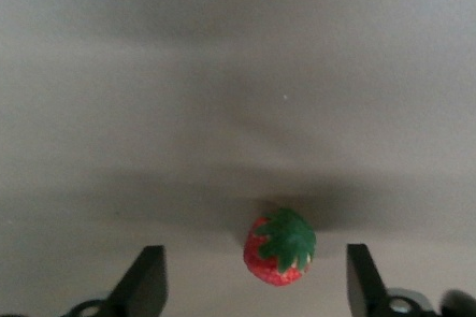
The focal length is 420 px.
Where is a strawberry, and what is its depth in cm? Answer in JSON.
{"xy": [282, 240], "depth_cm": 18.0}
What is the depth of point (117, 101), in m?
0.181
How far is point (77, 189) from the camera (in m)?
0.198
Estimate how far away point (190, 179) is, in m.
0.193
